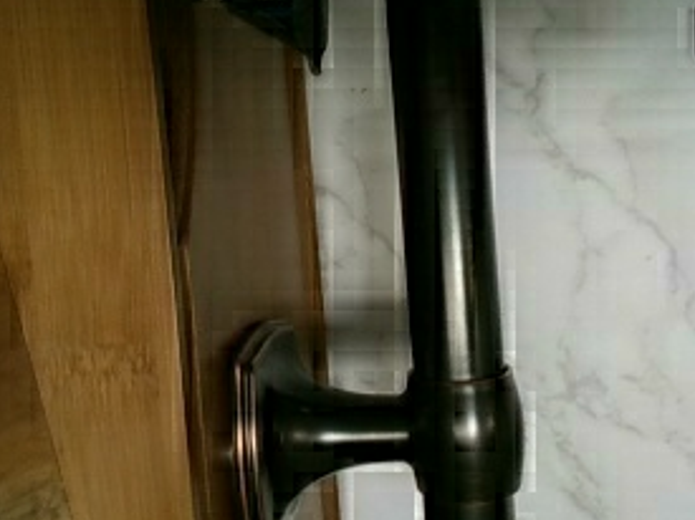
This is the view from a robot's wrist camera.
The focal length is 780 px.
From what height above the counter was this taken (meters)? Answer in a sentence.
It's 0.261 meters up.
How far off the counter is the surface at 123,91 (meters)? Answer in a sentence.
It's 0.129 meters up.
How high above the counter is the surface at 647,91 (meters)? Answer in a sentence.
Its height is 0.000 meters.
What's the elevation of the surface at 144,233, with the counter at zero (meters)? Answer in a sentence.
Its height is 0.129 meters.
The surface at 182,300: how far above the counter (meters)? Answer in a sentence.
It's 0.124 meters up.
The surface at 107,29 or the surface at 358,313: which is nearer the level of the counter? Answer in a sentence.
It's the surface at 358,313.
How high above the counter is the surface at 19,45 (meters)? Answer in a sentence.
Its height is 0.129 meters.
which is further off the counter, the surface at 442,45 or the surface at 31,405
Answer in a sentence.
The surface at 31,405 is higher.
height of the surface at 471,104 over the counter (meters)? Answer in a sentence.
It's 0.080 meters up.
